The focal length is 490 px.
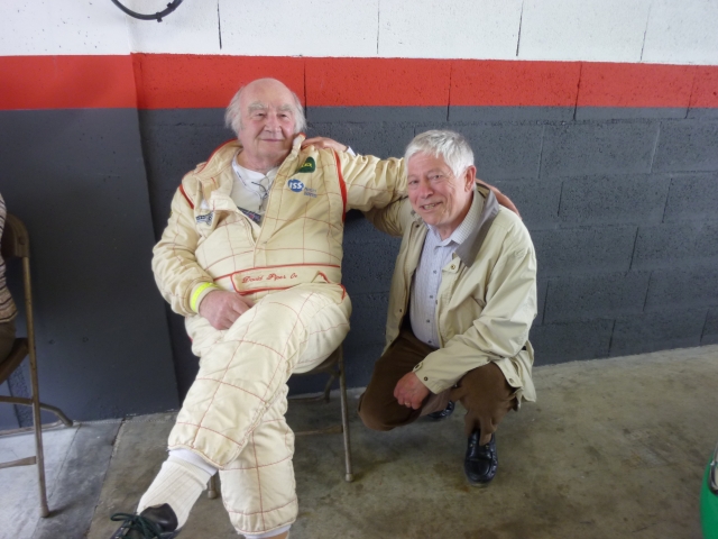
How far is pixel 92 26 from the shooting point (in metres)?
1.65

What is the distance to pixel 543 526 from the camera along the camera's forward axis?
158cm

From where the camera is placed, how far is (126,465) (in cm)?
184

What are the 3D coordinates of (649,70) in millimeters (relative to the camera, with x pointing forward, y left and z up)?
(2209, -1296, 890)

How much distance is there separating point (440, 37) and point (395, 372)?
131 centimetres

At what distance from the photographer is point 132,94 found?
68.1 inches

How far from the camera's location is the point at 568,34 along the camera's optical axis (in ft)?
6.82

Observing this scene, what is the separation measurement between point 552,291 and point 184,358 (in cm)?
174

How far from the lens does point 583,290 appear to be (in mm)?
2459

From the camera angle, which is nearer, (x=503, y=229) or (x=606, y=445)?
(x=503, y=229)

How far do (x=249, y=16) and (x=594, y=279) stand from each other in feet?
6.39

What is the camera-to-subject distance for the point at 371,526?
1.58 meters

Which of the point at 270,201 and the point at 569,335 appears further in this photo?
the point at 569,335

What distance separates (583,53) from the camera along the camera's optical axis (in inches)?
83.5

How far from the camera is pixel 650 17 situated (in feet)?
7.04

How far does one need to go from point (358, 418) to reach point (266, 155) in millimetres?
1149

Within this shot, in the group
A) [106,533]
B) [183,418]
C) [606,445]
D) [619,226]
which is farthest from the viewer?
[619,226]

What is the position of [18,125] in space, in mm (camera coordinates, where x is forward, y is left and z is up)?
(1684, 1160, 491)

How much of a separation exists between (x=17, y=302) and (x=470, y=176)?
5.69 feet

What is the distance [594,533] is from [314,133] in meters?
1.70

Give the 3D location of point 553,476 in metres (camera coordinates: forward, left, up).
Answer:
(1.78, -0.70, -0.75)

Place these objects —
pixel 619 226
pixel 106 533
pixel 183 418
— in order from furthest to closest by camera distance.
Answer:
1. pixel 619 226
2. pixel 106 533
3. pixel 183 418

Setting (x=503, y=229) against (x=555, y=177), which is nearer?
(x=503, y=229)
